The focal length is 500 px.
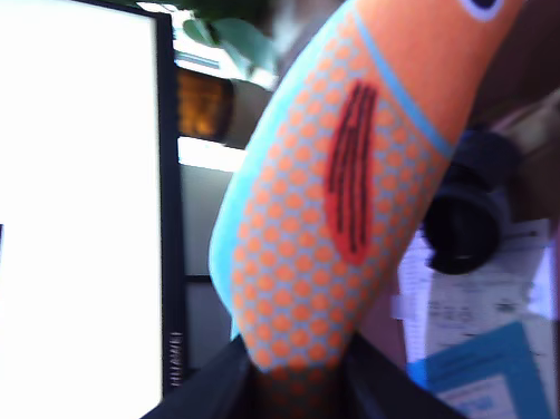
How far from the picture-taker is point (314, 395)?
0.110m

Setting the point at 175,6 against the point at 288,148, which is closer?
the point at 288,148

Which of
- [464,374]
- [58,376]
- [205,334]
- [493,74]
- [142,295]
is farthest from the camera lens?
[205,334]

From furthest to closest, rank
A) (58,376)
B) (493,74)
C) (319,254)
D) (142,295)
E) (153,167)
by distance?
1. (153,167)
2. (142,295)
3. (58,376)
4. (493,74)
5. (319,254)

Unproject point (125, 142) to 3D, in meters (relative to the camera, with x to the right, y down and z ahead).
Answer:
(-0.107, -0.047, 0.353)

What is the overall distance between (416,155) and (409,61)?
0.020m

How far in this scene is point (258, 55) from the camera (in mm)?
524

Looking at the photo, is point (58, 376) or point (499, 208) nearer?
point (499, 208)

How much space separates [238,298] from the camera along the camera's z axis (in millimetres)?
110

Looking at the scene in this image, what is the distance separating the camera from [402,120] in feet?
0.363

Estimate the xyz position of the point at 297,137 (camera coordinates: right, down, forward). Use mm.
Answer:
(4, -16, 110)

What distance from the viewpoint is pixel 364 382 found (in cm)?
9.4

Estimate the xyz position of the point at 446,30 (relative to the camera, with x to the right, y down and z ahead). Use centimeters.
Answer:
(3.6, -3.8, 11.0)

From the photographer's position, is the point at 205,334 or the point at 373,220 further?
the point at 205,334

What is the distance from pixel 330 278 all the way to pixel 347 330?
0.045 ft

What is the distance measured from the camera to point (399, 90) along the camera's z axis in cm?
11.0

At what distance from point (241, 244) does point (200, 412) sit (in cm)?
3.7

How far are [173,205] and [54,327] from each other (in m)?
0.109

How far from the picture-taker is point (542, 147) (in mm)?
225

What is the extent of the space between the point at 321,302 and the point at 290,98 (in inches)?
1.81

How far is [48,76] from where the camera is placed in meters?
0.351

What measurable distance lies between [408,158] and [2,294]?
0.253 m

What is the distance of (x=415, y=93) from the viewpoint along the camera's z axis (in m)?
0.111
